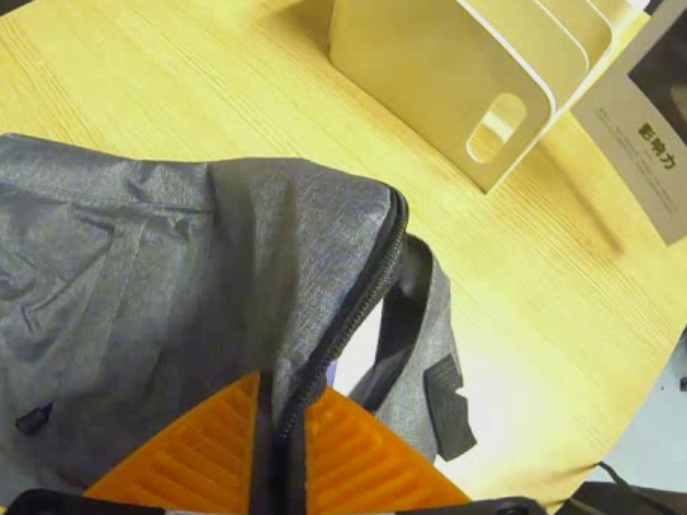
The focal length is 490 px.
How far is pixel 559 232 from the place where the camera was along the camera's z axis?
0.43 meters

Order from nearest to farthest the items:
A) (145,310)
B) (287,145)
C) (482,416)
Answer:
(145,310) < (482,416) < (287,145)

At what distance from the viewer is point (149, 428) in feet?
0.88

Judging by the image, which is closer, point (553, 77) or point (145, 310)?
point (145, 310)

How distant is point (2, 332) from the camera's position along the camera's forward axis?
263 millimetres

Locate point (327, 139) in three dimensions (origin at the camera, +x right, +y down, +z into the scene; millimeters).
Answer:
(-13, -119, 418)

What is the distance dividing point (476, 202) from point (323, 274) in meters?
0.30

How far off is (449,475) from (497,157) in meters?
0.29

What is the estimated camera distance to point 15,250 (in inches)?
11.20

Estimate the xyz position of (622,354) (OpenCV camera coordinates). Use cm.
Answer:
(26.8, 11.2, 39.9)

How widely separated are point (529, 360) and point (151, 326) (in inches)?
11.63

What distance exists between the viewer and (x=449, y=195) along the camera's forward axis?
0.42m

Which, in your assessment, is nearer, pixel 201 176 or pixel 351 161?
pixel 201 176

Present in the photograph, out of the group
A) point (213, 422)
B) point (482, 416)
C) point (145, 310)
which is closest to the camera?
point (213, 422)

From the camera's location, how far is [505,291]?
39.7 centimetres

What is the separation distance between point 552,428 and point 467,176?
0.27 meters

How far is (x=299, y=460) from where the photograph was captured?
102mm

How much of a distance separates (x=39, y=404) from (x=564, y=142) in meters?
0.55

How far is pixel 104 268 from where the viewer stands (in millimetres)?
301

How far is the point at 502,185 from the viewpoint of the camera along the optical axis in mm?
438

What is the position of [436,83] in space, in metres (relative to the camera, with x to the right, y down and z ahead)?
(0.082, -0.162, 0.375)

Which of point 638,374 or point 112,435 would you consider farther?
point 638,374

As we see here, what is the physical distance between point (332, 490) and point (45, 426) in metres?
0.25
